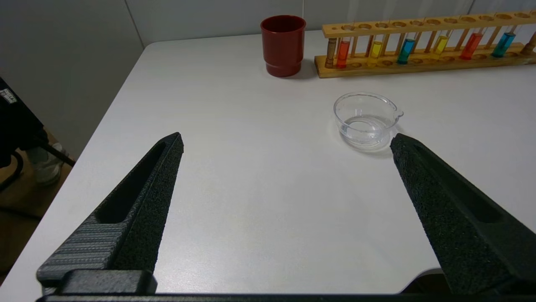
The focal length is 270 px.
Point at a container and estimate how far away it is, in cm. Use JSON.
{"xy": [367, 113], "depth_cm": 43.5}
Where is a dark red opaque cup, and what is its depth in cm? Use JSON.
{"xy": [282, 59], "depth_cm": 49.7}
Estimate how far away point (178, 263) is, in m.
0.284
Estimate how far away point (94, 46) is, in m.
0.681
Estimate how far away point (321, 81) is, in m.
0.510
